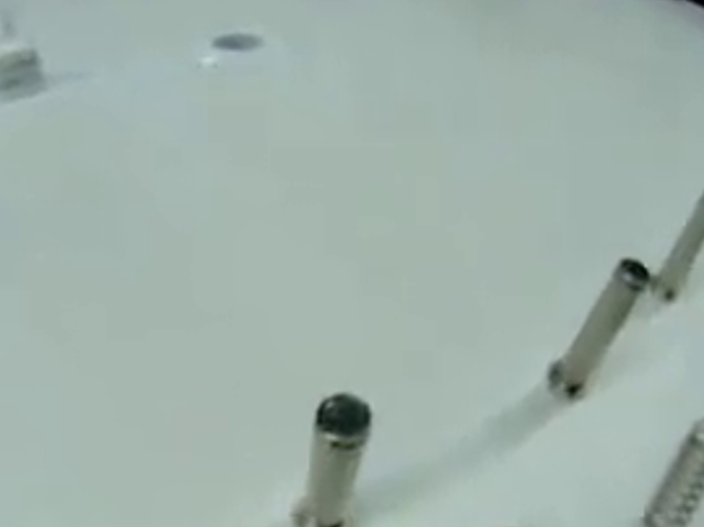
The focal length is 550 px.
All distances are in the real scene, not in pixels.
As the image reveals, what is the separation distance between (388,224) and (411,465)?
119 millimetres

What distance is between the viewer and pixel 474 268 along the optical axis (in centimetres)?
23.5

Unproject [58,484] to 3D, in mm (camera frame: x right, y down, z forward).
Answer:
(-89, 65, 141)

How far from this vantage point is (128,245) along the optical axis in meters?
0.222

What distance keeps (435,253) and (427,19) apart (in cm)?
37.0

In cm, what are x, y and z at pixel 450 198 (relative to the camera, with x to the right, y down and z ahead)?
(4.9, -3.3, 27.3)

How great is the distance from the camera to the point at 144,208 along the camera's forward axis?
0.791ft

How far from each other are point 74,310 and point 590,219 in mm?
254

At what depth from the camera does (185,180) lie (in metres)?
0.261

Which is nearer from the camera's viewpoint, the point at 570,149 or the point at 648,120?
the point at 570,149

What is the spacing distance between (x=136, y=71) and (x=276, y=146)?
5.98 inches

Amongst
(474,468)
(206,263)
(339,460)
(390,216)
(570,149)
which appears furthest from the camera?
(570,149)

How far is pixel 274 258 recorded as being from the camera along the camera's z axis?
22.5 centimetres

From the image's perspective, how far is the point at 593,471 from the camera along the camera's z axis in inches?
6.52

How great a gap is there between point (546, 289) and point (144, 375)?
167 mm

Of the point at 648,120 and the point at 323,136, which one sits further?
the point at 648,120

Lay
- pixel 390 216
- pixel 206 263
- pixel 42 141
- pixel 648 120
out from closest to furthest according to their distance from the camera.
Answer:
pixel 206 263
pixel 390 216
pixel 42 141
pixel 648 120

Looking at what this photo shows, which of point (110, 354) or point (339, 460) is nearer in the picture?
point (339, 460)

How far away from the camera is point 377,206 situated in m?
0.260

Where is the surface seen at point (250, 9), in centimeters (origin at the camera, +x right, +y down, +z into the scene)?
(-9.3, -24.7, 48.7)

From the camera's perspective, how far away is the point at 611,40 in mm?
607

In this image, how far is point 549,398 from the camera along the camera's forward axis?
187mm

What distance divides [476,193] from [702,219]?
0.116 m
